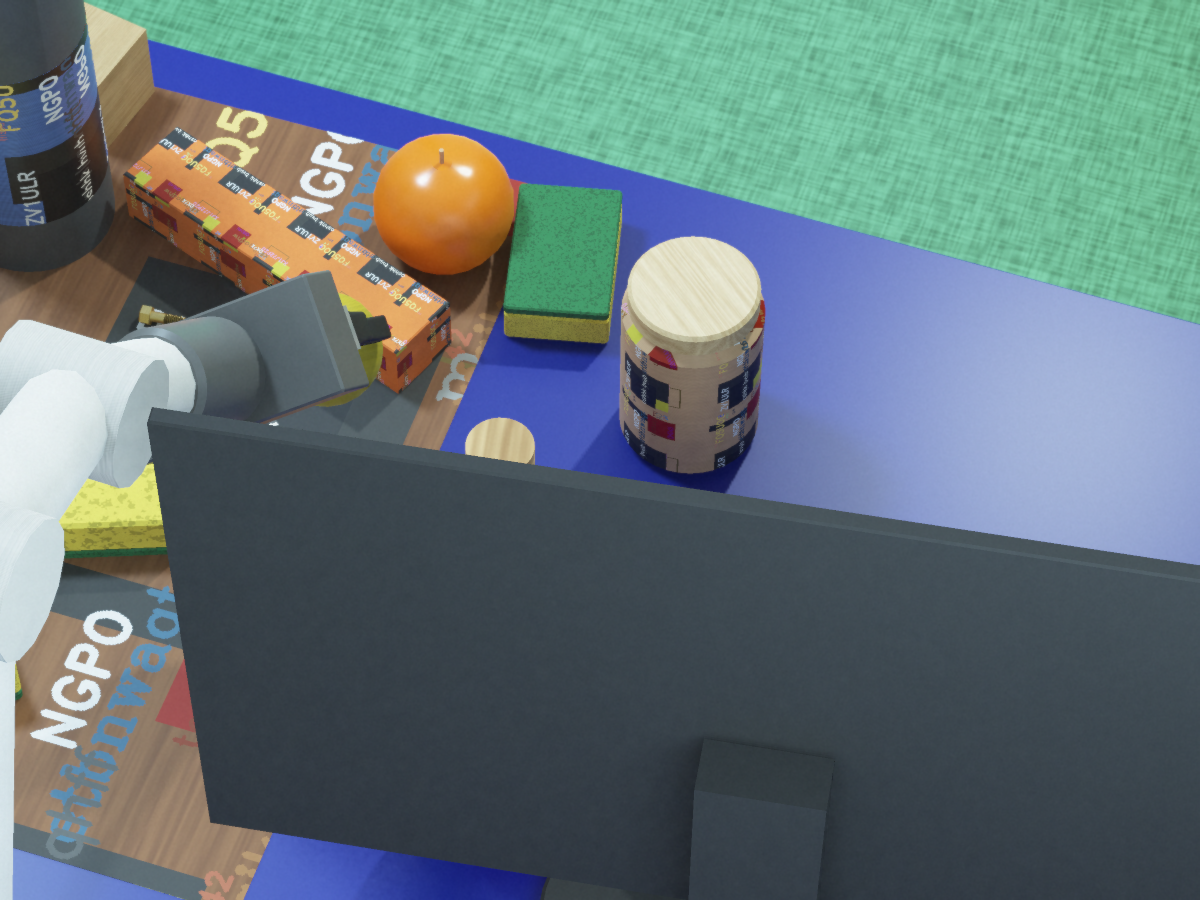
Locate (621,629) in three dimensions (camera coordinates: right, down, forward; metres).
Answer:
(0.009, 0.072, 1.493)

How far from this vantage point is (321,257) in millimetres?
2003

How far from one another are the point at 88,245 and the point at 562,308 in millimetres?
269

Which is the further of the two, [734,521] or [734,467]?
[734,467]

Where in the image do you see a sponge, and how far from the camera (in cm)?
(563, 263), 201.4 cm

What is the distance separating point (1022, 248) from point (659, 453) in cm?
126.8

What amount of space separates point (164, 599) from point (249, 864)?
164 mm

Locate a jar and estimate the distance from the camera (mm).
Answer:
[691,355], 1884 mm

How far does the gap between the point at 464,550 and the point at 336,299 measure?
0.28 metres

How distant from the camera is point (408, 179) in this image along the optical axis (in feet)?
6.55

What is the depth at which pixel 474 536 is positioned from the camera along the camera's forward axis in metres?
1.46

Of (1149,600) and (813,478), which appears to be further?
(813,478)

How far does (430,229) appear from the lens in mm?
1993

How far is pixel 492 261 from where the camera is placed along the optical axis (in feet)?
6.72

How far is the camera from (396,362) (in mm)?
1972

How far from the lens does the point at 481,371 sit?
2006mm

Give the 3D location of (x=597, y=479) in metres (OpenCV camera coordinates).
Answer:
(-0.001, 0.011, 1.419)

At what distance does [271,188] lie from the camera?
2.03 m

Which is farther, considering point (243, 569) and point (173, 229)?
point (173, 229)
